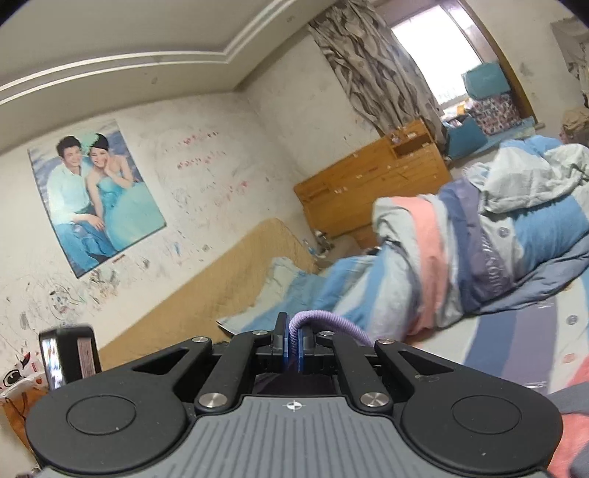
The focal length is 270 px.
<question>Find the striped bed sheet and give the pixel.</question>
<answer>522,338</answer>
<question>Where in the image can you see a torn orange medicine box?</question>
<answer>not in this picture</answer>
